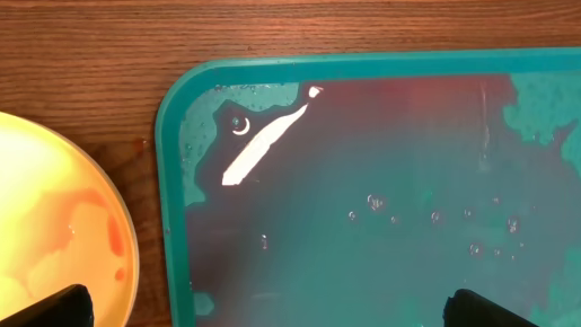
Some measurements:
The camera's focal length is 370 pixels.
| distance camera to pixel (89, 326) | 9.2 cm |
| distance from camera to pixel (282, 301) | 26.1 cm |
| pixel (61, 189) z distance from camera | 21.6 cm |
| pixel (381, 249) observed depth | 27.7 cm |
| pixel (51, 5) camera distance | 22.5 cm |
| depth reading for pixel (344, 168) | 26.8 cm |
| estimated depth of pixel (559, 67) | 30.4 cm |
